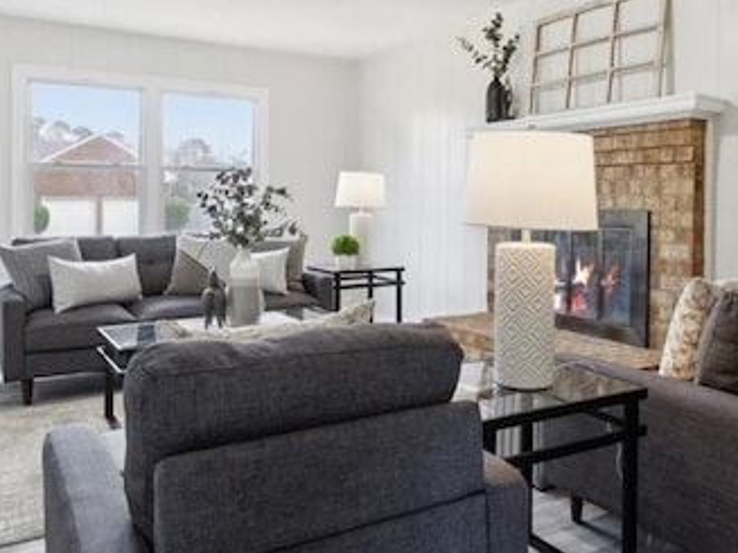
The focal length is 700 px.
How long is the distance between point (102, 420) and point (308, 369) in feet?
9.48

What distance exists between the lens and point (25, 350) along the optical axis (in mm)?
4189

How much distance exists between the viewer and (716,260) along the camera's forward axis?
3.53 meters

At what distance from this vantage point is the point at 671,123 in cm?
352

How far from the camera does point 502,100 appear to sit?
4.71 metres

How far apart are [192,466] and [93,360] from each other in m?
3.47

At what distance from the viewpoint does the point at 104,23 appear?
5684 millimetres

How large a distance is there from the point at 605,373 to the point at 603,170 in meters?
2.10

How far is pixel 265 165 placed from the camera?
21.8ft

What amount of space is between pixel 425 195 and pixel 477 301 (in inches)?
43.3

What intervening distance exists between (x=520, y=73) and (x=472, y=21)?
0.75 m

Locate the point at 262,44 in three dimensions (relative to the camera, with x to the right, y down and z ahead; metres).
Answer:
(-0.94, -2.10, 6.27)

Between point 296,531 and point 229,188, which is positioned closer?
point 296,531

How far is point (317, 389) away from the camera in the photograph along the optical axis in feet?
4.16

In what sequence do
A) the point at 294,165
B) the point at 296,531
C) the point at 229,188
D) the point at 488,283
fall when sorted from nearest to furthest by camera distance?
the point at 296,531 → the point at 229,188 → the point at 488,283 → the point at 294,165

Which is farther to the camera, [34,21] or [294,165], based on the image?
[294,165]

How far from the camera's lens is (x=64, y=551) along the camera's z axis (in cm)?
136

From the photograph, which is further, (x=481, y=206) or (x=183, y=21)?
(x=183, y=21)

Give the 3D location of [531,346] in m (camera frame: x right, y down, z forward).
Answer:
(0.48, 0.20, 2.06)

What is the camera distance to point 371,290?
229 inches

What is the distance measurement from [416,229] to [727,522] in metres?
4.28

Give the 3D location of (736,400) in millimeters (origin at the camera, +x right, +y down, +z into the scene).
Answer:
(1041, 349, 1947)

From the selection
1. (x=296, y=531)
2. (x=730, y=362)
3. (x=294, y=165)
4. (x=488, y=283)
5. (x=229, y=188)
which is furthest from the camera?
(x=294, y=165)
